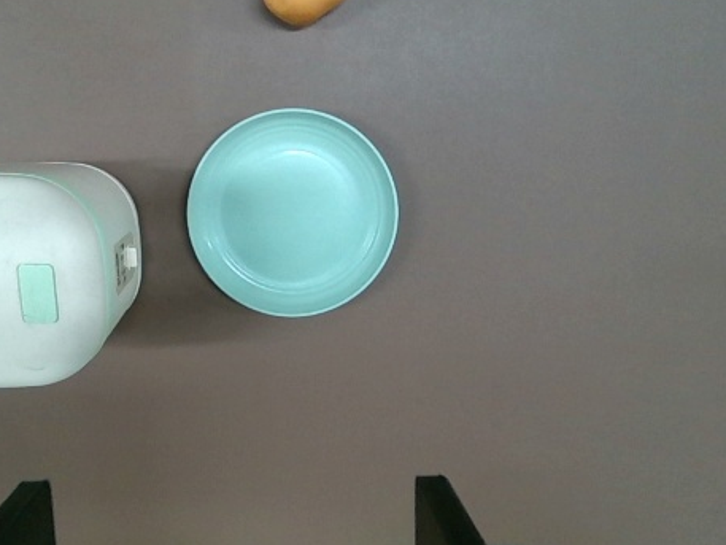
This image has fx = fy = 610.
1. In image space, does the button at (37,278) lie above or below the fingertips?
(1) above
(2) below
1
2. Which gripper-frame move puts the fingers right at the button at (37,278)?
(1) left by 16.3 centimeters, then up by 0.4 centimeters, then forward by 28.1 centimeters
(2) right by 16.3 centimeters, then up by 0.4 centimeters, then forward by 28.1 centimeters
1
